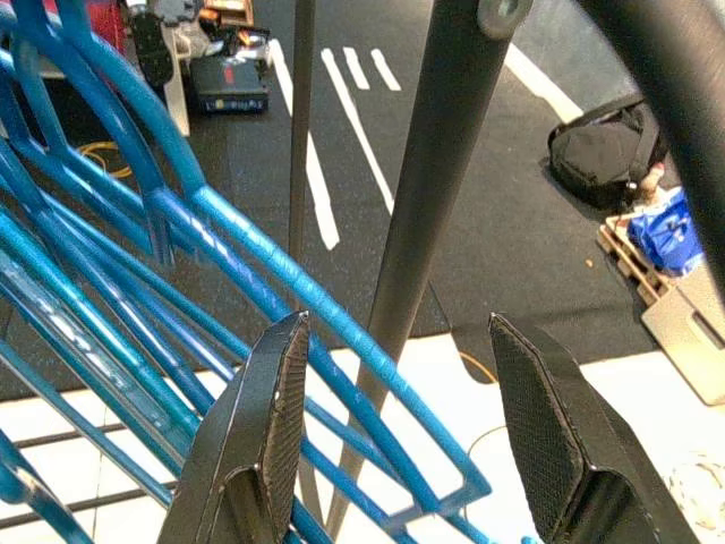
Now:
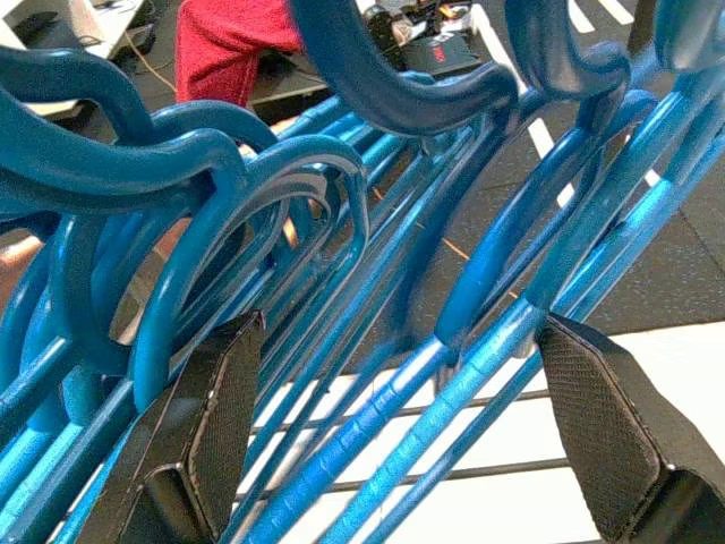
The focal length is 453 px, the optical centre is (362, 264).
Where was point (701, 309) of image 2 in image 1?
[421, 328]
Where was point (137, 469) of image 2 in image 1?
on the gripper
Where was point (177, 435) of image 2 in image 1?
on the gripper
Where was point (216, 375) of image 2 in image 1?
on the gripper
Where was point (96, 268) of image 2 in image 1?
out of view
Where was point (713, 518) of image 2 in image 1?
on the gripper
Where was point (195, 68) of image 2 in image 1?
out of view
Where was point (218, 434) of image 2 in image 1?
on the gripper
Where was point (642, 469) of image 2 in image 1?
on the gripper
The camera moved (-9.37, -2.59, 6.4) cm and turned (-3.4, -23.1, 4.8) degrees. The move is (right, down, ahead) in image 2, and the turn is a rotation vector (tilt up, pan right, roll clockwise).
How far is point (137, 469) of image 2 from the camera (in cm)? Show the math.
In image 1: it moves with the camera, so can't triangulate
Depth ≈ 6.3 cm
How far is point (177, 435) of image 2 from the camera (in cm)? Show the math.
In image 1: it moves with the camera, so can't triangulate
Depth ≈ 6.8 cm
